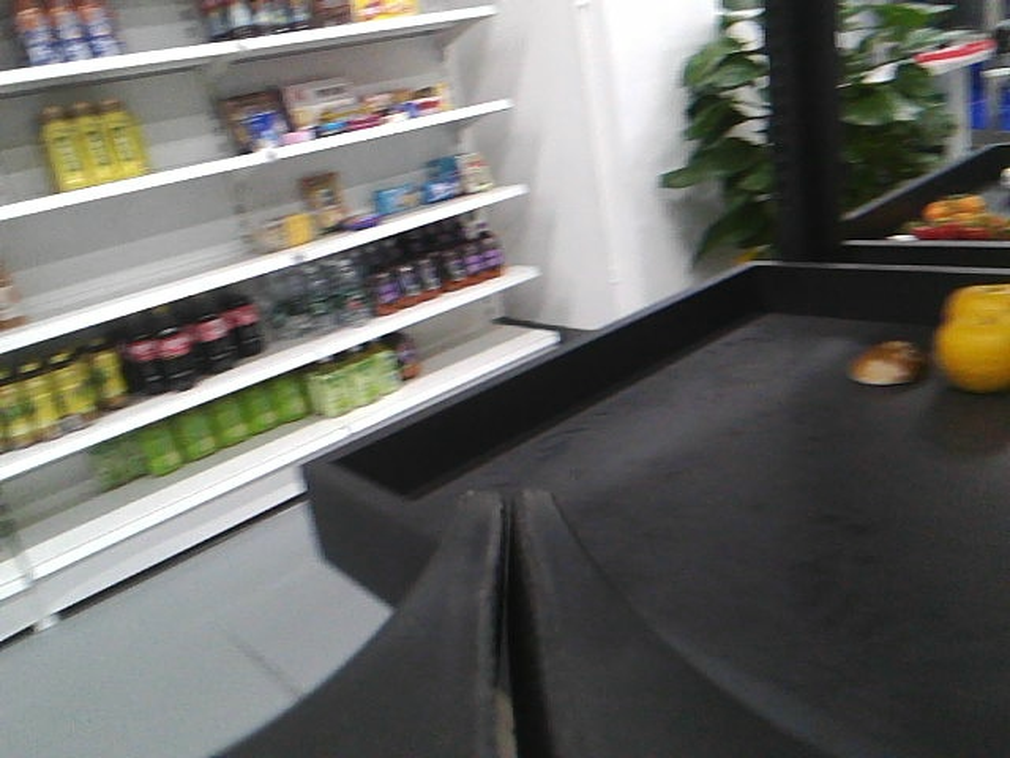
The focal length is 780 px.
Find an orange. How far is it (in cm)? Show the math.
Location: (972, 343)
Edge pixels: (972, 316), (972, 390)
Apparent size = 390 - 316 = 74 px
True size ≈ 7.7 cm
Depth = focal length × true size / apparent size = 780 × 7.7 / 74 = 81.2 cm
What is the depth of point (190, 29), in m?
2.336
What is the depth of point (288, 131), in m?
2.492
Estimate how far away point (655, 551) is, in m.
0.635
